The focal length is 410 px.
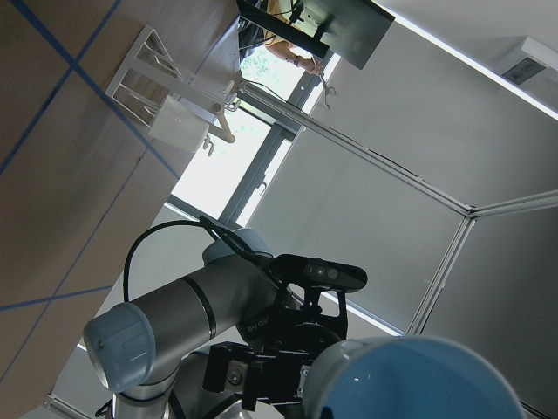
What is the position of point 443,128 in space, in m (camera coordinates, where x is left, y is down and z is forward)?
(-1.067, -0.541, 2.640)

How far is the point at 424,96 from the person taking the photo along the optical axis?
8.709 ft

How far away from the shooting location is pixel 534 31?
2.15 m

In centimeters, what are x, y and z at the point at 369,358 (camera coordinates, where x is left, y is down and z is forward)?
(-5.6, 9.1, 25.2)

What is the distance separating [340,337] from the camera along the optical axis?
39.1 cm

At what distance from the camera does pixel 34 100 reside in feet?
1.67

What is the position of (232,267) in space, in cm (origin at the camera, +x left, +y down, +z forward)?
(5.5, 6.5, 47.4)

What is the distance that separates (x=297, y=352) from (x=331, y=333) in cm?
6.4

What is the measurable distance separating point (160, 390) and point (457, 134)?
2630mm

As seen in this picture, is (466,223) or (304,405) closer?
(304,405)

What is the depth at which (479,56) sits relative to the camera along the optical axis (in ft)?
8.34

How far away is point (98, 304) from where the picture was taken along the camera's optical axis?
1235mm

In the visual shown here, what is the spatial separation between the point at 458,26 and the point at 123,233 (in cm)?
229.0

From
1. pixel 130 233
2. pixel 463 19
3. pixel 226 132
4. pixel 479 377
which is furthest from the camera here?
pixel 463 19

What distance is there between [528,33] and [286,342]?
2501 millimetres

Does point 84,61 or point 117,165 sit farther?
point 117,165

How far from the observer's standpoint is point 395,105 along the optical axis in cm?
265.5

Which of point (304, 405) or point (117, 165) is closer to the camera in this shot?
point (304, 405)

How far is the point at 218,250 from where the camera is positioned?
1.622ft

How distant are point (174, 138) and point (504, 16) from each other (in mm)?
2233

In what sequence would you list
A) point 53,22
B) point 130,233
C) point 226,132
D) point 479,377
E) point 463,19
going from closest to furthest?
point 479,377 < point 53,22 < point 226,132 < point 130,233 < point 463,19

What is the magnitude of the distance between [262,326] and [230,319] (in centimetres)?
3.7

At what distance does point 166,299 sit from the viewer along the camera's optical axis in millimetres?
430
